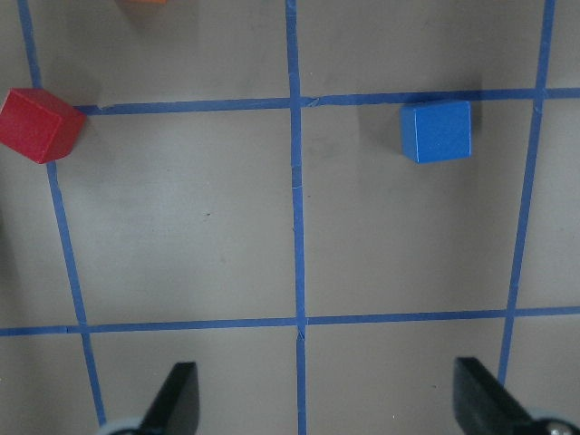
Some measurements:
Would telling the robot to swing its gripper leftward in the camera frame send it toward it or away from it, with respect to the red block at (x=41, y=127)? Return JSON.

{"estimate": "toward it"}

Suppose the red block at (x=41, y=127) slid a tiny bit left within the picture. Would its on-screen distance from the blue block at (x=436, y=129) grow? Return JSON.

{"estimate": "yes"}

